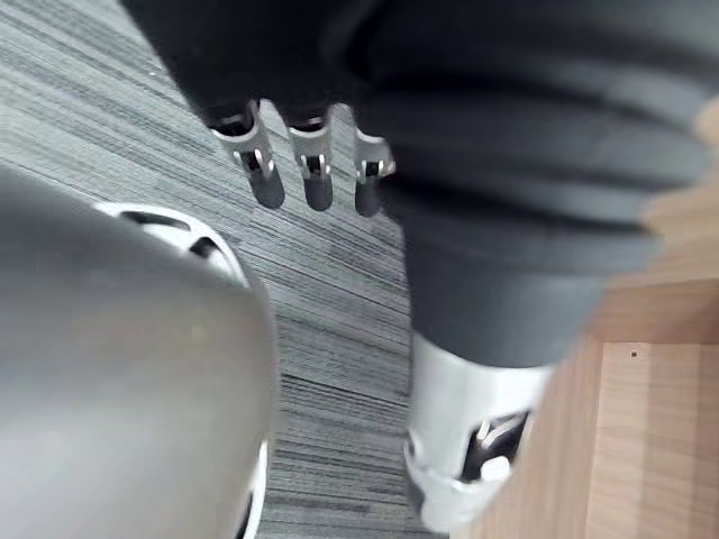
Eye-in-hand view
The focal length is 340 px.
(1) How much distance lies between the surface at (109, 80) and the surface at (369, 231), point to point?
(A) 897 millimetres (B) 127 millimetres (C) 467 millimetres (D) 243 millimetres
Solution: C
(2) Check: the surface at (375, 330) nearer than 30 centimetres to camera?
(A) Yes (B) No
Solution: B
